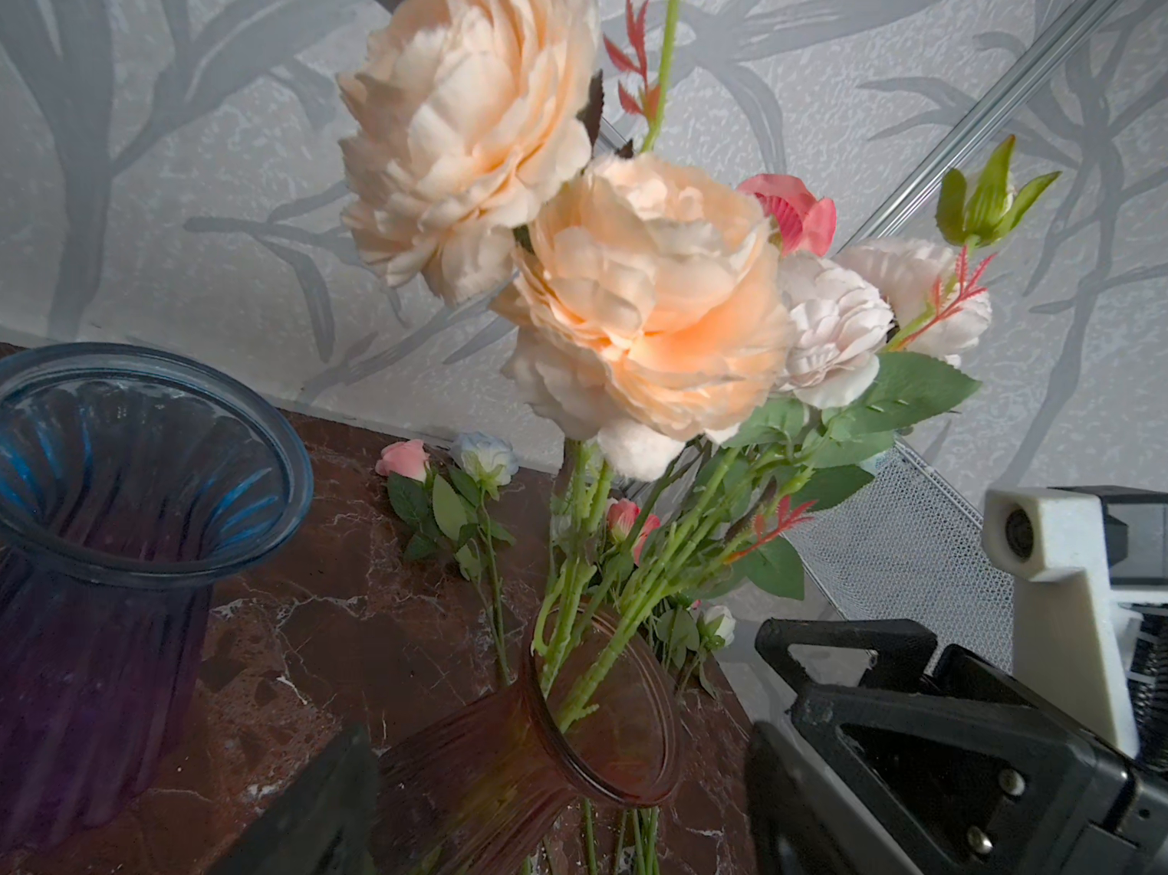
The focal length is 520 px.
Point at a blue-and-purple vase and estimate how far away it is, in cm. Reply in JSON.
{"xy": [102, 557], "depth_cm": 15.3}
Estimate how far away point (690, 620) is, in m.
0.724
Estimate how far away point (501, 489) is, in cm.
70.6
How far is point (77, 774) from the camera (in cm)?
22.0
